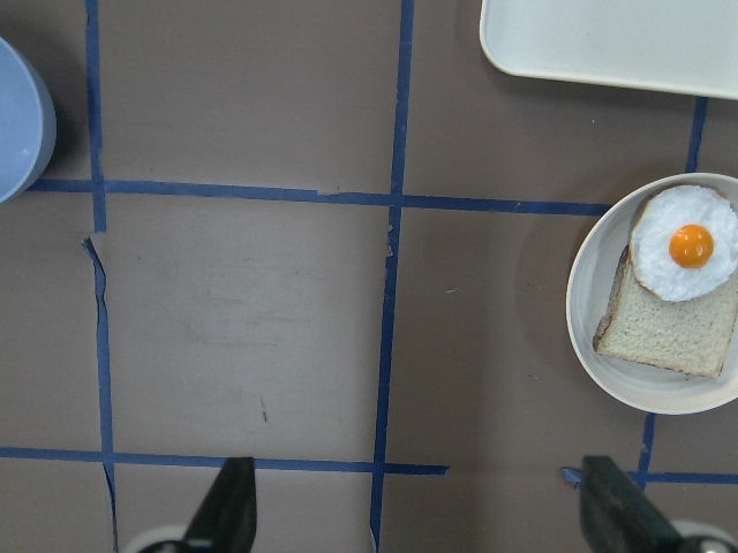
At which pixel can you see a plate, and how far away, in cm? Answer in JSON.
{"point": [587, 310], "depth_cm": 44.5}
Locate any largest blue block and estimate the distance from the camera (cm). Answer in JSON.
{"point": null, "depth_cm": null}
